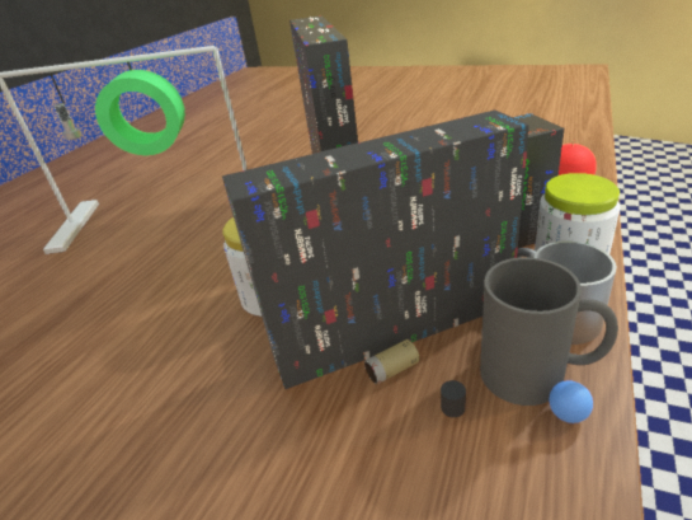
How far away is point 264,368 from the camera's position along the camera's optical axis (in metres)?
0.53

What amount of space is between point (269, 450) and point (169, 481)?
0.09 meters

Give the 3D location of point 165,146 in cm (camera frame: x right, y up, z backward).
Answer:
(-26.8, 16.8, -74.0)

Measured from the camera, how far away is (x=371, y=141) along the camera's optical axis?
17.46 inches

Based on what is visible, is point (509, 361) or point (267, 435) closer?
point (509, 361)

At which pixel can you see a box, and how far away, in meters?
(379, 238), 0.442 meters

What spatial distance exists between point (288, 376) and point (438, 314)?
0.17 m

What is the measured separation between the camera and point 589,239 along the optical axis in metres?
0.53

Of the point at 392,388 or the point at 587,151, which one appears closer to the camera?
the point at 392,388

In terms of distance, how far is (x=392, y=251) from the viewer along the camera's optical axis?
45.5 centimetres

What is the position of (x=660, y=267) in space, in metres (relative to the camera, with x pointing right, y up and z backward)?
(1.265, -0.031, -1.908)

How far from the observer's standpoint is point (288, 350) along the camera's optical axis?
1.546 ft

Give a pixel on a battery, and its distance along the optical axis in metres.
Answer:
(391,361), 0.479 metres

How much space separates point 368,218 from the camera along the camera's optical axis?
0.43m

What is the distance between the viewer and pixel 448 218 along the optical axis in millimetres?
458

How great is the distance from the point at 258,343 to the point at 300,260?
17.4 centimetres

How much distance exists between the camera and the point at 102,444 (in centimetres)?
47.1

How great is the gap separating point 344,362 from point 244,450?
0.417ft

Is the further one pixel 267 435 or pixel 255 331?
pixel 255 331

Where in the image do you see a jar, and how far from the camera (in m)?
(578, 211), 0.517 m
